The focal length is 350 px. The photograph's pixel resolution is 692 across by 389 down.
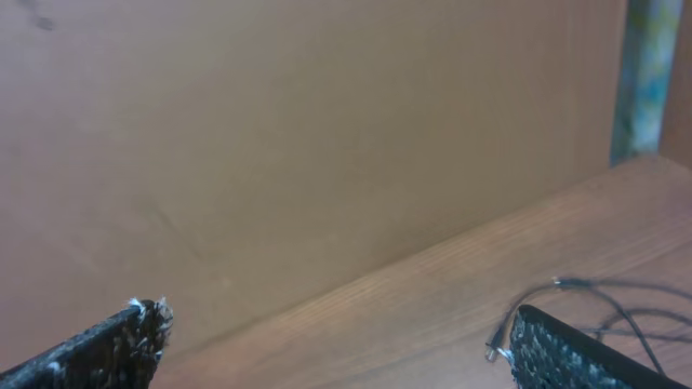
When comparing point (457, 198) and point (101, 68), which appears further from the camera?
point (457, 198)

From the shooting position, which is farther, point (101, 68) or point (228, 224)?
point (228, 224)

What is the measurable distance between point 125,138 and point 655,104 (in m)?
0.745

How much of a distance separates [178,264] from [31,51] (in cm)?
32.4

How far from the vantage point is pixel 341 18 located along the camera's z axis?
385 millimetres

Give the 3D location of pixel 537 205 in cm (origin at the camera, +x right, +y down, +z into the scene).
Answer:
(31.4, 2.1, 56.2)

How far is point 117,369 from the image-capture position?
0.073 m

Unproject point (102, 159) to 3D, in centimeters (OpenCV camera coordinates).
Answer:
(-29.5, -4.1, 42.6)

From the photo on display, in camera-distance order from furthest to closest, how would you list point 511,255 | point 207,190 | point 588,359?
1. point 511,255
2. point 207,190
3. point 588,359

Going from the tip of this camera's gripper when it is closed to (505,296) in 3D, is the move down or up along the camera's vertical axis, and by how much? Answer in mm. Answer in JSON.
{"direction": "down", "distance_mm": 108}

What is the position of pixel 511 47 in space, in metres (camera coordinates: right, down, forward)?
(0.216, -0.186, 0.445)

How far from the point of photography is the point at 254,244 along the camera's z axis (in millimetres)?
551

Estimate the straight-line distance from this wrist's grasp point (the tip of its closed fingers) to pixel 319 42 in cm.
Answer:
36.6

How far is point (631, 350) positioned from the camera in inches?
15.01

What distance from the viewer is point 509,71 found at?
465 mm

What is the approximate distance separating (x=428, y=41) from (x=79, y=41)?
1.235 ft

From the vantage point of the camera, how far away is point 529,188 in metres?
0.593

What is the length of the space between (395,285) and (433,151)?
221mm

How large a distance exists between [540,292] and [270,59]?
1.481ft

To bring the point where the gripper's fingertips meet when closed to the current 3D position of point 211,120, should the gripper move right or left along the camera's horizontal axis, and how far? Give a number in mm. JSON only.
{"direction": "left", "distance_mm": 159}

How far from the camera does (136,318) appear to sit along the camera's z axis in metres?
0.080

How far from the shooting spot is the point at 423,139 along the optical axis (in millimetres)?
500

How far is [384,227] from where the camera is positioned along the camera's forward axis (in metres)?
0.583

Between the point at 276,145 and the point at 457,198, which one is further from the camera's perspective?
the point at 457,198

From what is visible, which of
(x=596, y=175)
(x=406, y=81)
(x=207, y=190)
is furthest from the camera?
(x=596, y=175)

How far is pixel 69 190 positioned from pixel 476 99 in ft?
1.789

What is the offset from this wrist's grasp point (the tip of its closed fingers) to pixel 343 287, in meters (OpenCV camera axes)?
(0.001, 0.129, 0.509)
